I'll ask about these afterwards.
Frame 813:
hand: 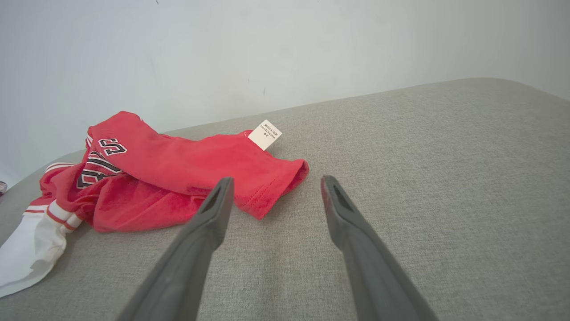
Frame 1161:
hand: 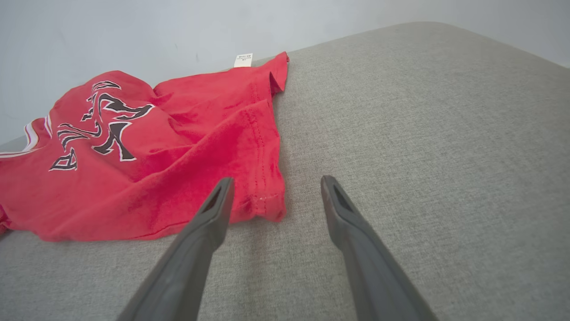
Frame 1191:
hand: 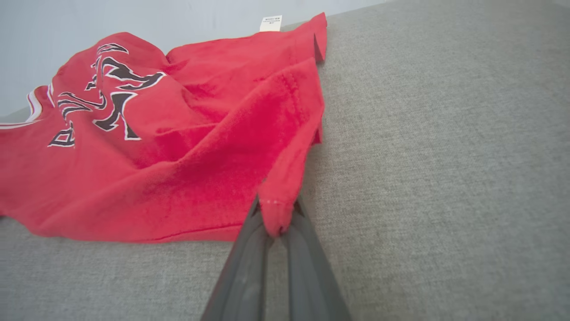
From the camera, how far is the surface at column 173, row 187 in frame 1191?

12.3 cm.

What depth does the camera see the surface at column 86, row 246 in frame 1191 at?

It's 12.9 cm away.

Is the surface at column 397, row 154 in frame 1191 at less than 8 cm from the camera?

no

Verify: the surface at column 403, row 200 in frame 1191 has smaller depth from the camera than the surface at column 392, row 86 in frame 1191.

yes

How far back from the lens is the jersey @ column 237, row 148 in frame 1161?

About 16.3 cm.

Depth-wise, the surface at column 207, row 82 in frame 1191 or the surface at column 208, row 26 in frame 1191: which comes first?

The surface at column 207, row 82 in frame 1191 is closer.

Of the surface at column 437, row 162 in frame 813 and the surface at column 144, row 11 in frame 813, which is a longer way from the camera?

The surface at column 144, row 11 in frame 813, by depth.

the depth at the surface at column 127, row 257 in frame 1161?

The camera is 14.6 cm from the surface at column 127, row 257 in frame 1161.

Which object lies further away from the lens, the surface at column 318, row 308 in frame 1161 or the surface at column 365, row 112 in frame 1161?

I'd go with the surface at column 365, row 112 in frame 1161.

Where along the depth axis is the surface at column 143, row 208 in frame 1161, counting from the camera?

Approximately 15.3 cm.

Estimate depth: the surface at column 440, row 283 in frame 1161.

10.2 cm.

